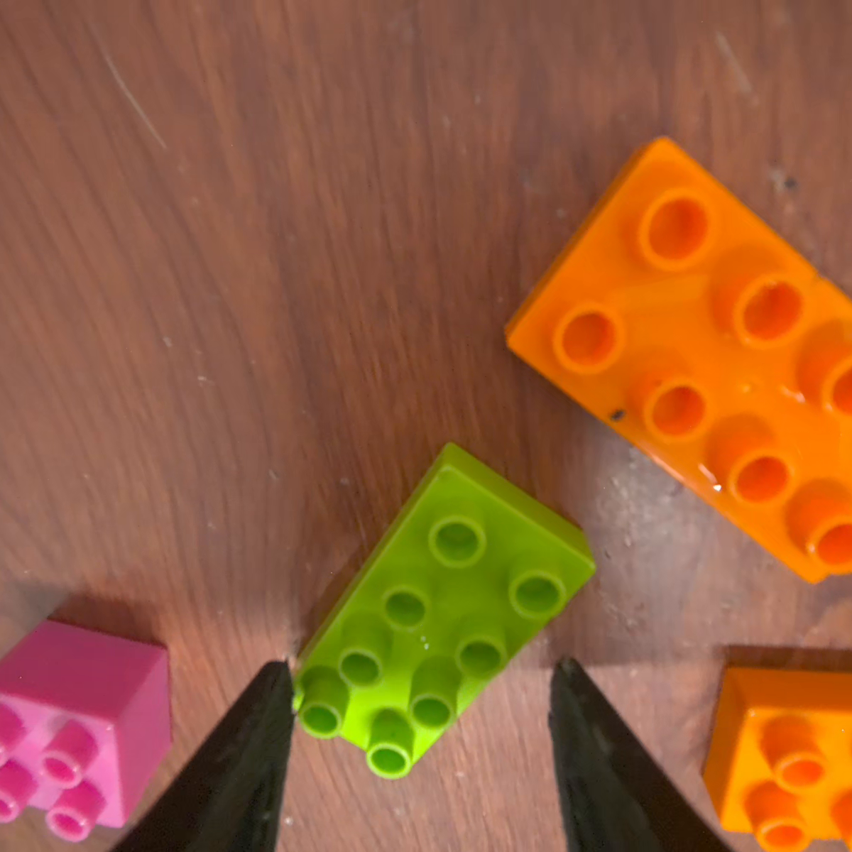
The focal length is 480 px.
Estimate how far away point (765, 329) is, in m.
0.065
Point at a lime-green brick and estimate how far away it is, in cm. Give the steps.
Pixel: (482, 563)
Opposite edges: (359, 572), (500, 670)
Span in the image = √((500 − 359)² + (670 − 572)²) = 172 px
Actual span ≈ 3.1 cm
Depth = focal length × actual span ÷ span in the image = 480 × 3.1 ÷ 172 = 8.7 cm
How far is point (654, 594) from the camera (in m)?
0.094
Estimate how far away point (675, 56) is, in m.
0.067
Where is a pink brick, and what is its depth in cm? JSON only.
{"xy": [71, 735], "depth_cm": 9.6}
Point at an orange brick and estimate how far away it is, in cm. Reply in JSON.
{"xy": [691, 329], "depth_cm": 6.7}
